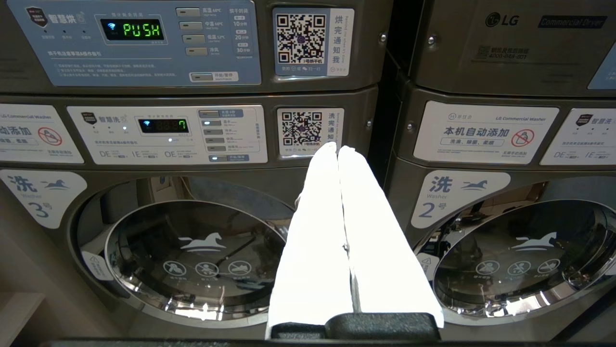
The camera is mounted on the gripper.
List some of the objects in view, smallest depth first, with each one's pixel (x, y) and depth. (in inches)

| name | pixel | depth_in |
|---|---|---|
| gray washing machine | [164, 149] | 19.5 |
| gray washing machine | [500, 180] | 21.7 |

